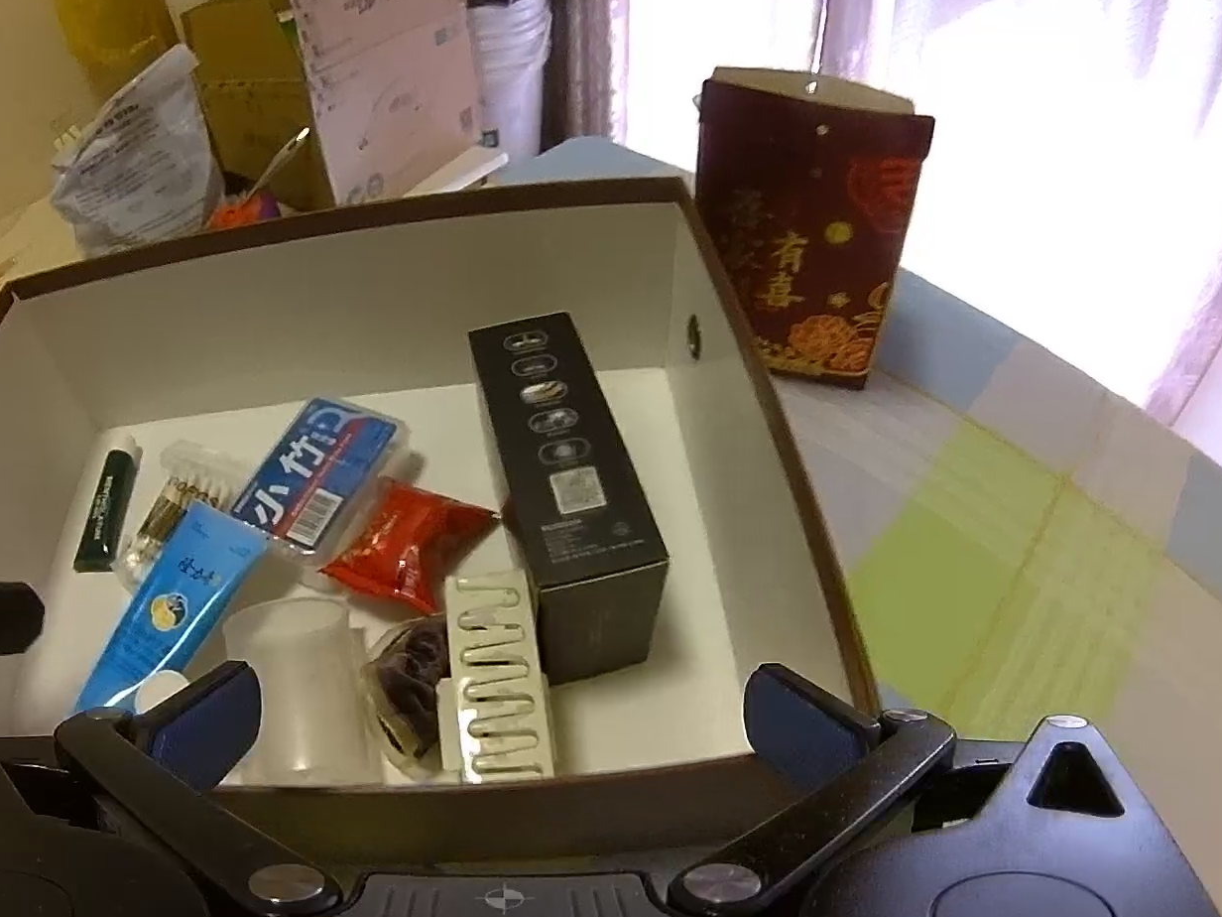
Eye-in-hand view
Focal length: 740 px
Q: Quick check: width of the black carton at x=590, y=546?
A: 4.6 centimetres.
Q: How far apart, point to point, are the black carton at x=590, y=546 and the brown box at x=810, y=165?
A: 18.5 centimetres.
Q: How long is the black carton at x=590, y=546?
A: 14.5 centimetres.
